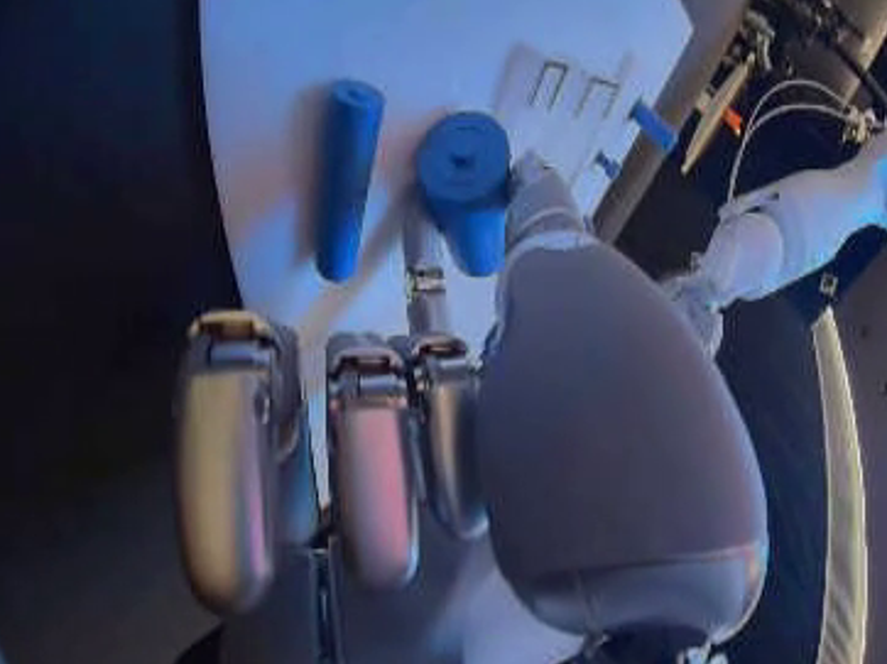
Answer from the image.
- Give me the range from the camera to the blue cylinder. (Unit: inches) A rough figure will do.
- 3 inches
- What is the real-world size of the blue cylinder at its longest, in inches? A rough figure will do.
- 2 inches
